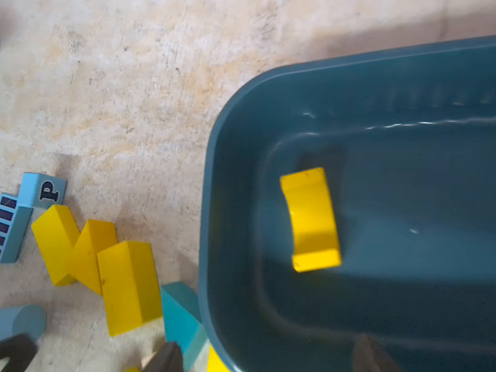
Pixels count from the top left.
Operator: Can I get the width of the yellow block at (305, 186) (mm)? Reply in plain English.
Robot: Side to side, the width of the yellow block at (305, 186) is about 26 mm.
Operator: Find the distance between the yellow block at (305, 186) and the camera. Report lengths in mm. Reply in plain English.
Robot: The yellow block at (305, 186) appears at a camera distance of 191 mm.
